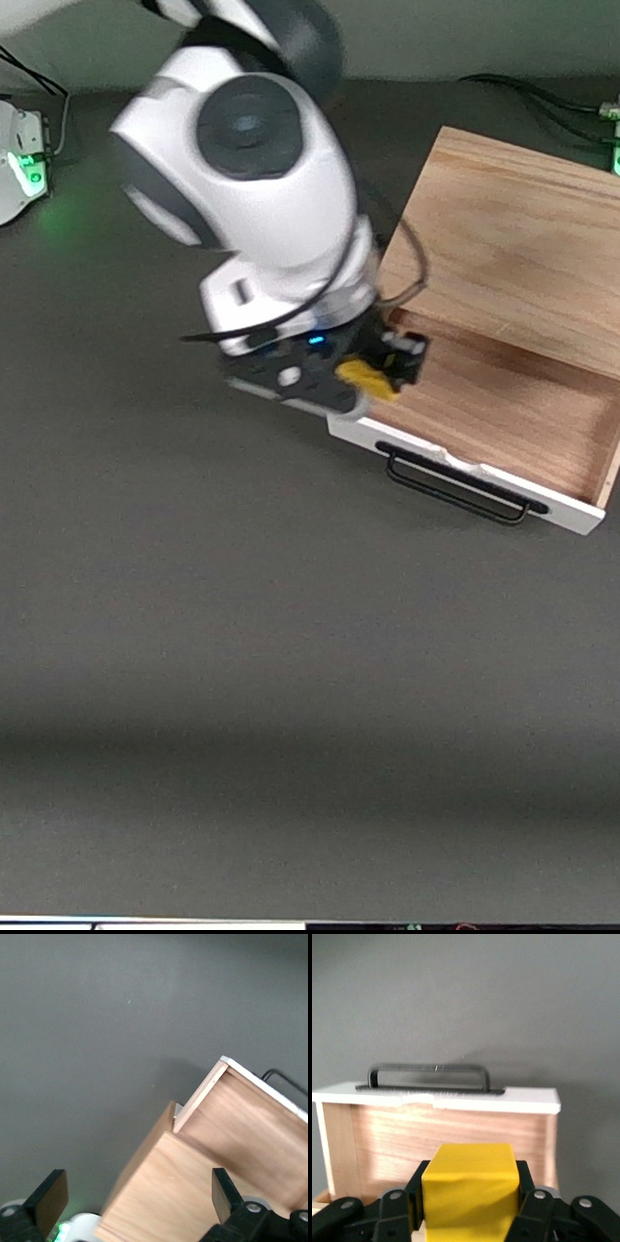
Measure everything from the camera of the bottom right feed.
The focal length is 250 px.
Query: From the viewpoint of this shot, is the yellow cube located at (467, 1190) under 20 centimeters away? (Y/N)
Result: Y
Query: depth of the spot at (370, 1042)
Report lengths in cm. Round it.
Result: I'd say 49 centimeters.
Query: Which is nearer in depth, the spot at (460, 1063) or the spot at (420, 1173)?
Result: That would be the spot at (420, 1173).
